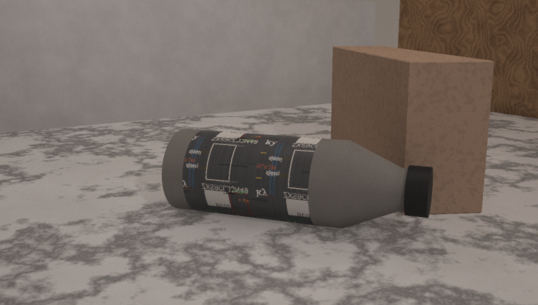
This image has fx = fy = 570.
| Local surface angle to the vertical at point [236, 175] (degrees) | 14° |
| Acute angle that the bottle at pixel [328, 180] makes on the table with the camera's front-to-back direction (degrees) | 69° |
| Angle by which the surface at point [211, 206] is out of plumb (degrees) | 41° |
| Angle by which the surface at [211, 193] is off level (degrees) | 76° |
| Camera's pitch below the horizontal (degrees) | 13° |
